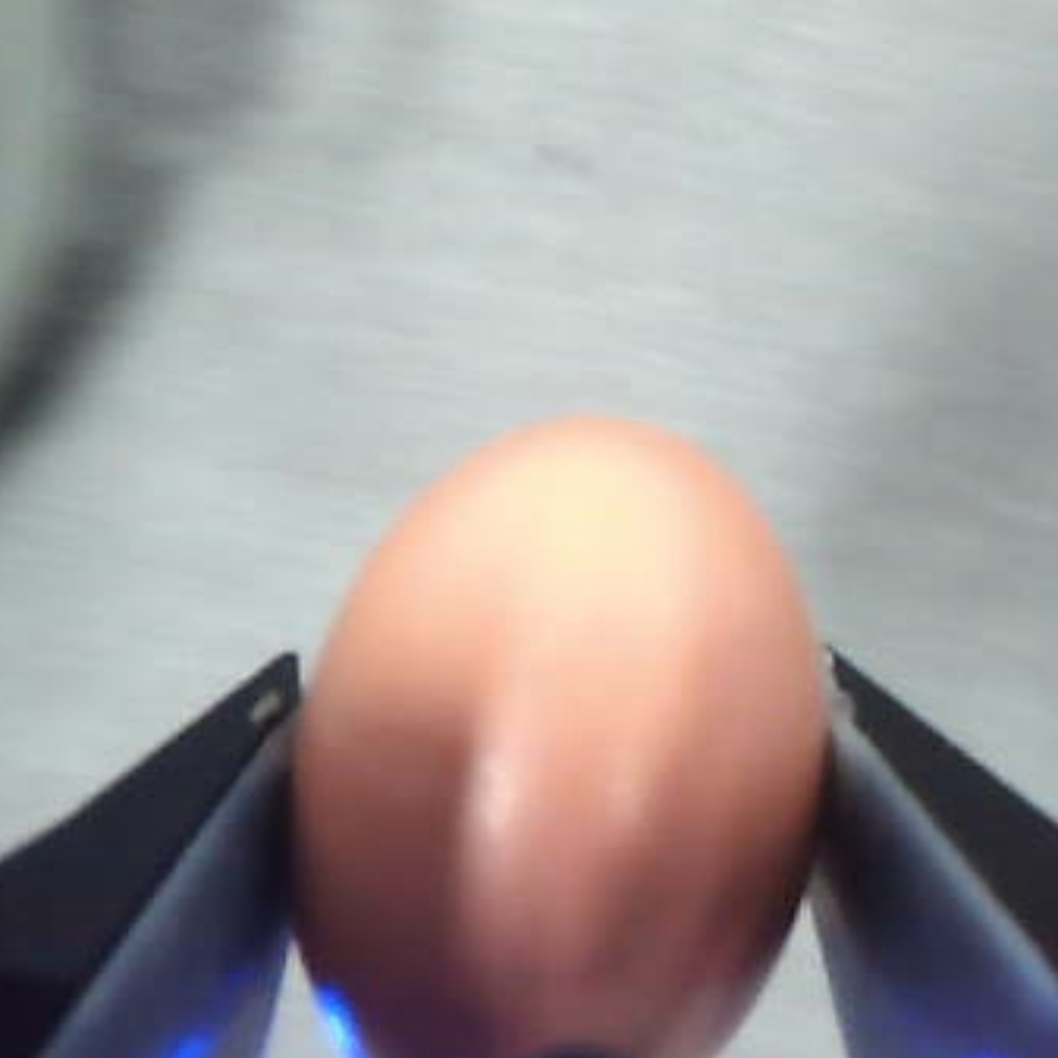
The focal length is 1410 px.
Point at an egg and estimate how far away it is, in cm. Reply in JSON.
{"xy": [563, 742], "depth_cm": 9.6}
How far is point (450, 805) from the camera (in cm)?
9.5
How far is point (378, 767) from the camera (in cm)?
10.0
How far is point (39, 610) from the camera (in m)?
0.295
